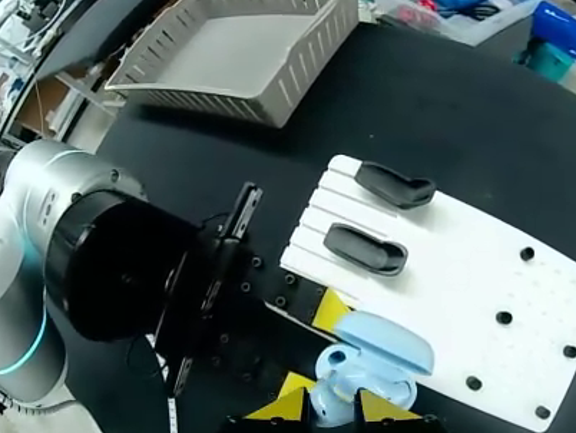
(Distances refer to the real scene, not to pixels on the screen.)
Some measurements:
measured distance the point at (293, 231) to the point at (267, 359) = 16 cm
the point at (267, 359) camera depth = 14 cm
depth at the point at (442, 136) = 27 cm
depth to the point at (517, 174) = 23 cm
lens-to-point at (293, 231) distance = 29 cm
lens-to-point at (250, 208) distance = 17 cm
the point at (517, 174) to the point at (442, 136) straight line = 9 cm
distance camera to the point at (250, 93) = 26 cm
